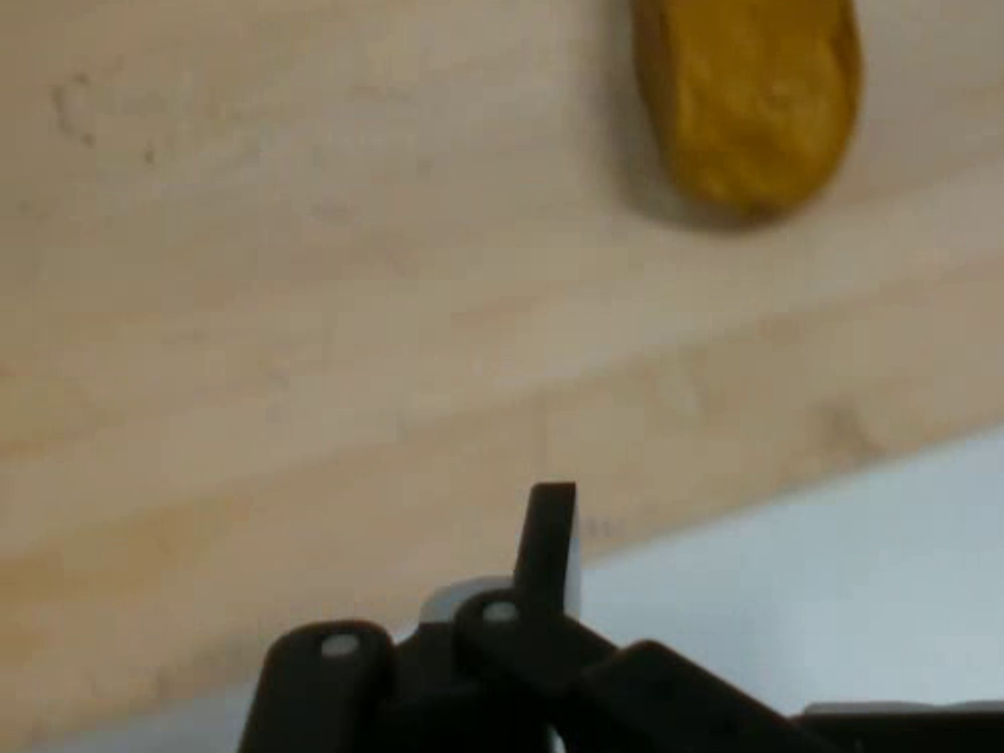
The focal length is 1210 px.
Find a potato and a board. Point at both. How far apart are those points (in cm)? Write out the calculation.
Potato: at (749, 47), depth ≈ 30.8 cm
Board: at (302, 296), depth ≈ 31.2 cm
Offset in the image plane ≈ 13.0 cm
Depth offset = 31.2 - 30.8 = 0.4 cm
Distance = √(offset in the image plane² + depth offset²) = √(13.0² + 0.4²) = 13.0 cm
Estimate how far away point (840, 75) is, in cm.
31.4
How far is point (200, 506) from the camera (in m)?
0.289
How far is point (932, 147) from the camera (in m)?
0.342
